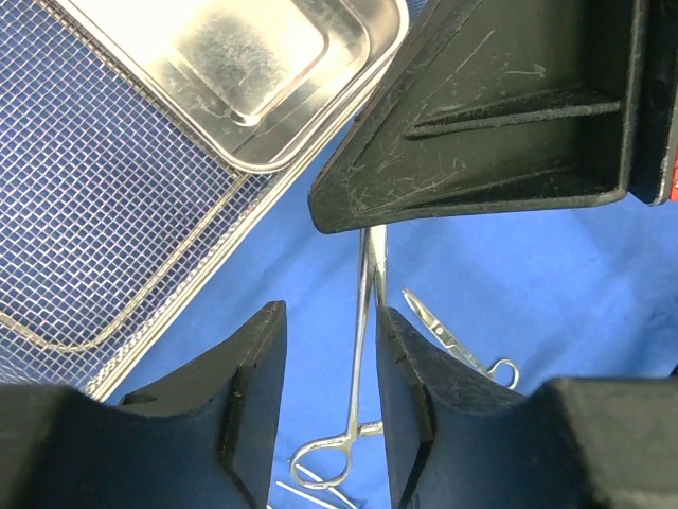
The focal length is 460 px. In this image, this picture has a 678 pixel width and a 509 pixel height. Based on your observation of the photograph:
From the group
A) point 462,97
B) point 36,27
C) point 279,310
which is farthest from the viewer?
point 36,27

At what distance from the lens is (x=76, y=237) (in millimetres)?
277

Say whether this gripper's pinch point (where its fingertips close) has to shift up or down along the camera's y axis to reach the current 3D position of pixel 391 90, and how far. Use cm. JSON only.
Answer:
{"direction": "up", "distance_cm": 5.9}

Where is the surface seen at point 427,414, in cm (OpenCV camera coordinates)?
(1.3, 2.3, 6.7)

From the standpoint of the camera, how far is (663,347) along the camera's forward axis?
1.415 feet

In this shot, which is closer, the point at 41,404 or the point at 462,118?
the point at 41,404

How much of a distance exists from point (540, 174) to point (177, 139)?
24.0 cm

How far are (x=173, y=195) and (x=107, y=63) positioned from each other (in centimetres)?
9.0

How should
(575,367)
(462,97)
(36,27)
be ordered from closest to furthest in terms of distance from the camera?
(462,97), (36,27), (575,367)

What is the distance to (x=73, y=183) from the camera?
27.6 centimetres

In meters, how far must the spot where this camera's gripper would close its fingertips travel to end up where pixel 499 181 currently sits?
0.065

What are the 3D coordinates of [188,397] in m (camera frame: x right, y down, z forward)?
(-0.024, 0.023, 0.072)

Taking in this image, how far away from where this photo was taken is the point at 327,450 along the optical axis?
0.328m

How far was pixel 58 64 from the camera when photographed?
273 mm

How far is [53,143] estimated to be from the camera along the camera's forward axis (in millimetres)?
272

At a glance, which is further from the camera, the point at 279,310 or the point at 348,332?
the point at 348,332

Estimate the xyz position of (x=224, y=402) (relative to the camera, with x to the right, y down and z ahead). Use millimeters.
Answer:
(-18, 23, 71)

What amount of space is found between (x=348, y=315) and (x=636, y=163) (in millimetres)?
243

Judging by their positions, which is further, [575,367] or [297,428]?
[575,367]

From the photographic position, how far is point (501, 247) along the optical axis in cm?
37.8

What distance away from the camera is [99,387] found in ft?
0.728

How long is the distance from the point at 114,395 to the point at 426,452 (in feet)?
0.881

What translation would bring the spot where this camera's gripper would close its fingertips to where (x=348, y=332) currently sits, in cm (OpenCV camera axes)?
(1.0, 3.8, 18.5)

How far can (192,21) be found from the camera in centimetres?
29.5

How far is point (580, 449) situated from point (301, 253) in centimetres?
29.4

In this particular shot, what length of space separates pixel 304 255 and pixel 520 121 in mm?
225

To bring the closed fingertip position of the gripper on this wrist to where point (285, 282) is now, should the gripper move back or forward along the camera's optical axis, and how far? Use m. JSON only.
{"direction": "forward", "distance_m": 0.169}
